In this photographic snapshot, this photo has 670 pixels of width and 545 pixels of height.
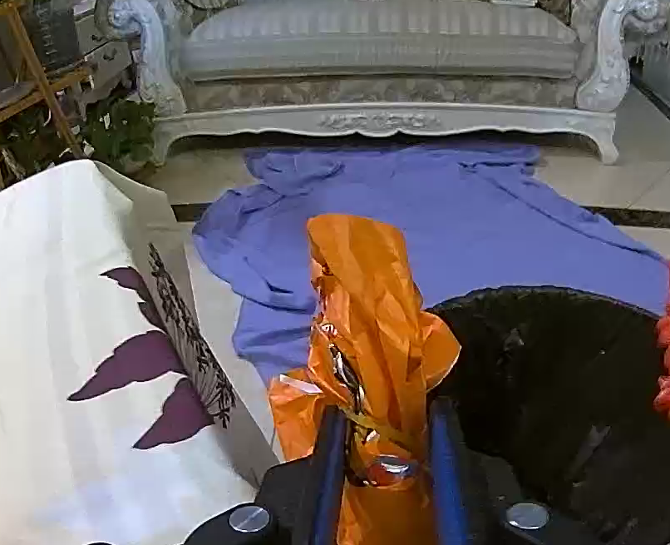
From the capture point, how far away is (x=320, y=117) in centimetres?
160.7

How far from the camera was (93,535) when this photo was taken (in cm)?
14.3

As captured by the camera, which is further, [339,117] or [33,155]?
[339,117]

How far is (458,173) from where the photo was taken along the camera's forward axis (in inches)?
59.35

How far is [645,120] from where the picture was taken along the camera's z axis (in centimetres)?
188.0

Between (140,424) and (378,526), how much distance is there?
0.107 metres

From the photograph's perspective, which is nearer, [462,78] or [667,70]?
[462,78]

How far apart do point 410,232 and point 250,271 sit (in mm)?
415

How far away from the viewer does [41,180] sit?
0.359 m

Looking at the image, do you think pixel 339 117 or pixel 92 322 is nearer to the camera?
pixel 92 322

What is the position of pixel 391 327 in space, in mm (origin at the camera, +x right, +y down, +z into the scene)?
(13, 13, 120)

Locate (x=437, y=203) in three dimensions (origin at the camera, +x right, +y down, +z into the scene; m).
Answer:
(0.283, -0.193, 1.389)

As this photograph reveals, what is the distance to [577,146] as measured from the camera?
64.73 inches

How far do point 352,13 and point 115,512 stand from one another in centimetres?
155.7

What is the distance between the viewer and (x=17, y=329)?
0.226 metres

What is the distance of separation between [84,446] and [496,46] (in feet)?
5.010

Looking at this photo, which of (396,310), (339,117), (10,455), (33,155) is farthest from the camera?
(339,117)

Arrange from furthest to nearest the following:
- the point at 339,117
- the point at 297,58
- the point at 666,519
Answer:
the point at 339,117, the point at 297,58, the point at 666,519

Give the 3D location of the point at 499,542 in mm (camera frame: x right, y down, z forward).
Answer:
(26, 43, 70)

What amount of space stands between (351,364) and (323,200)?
135.4 cm

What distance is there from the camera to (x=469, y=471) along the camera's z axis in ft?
0.291

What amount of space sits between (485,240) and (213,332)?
2.290 ft

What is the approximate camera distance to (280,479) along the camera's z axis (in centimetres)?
9.2
